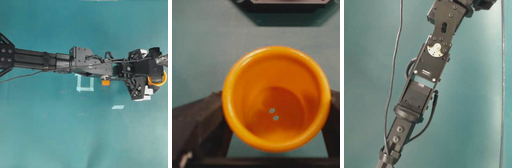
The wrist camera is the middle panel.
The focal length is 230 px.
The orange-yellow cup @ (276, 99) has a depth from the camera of 15.6 centimeters.
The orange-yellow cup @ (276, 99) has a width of 5.5 centimeters.
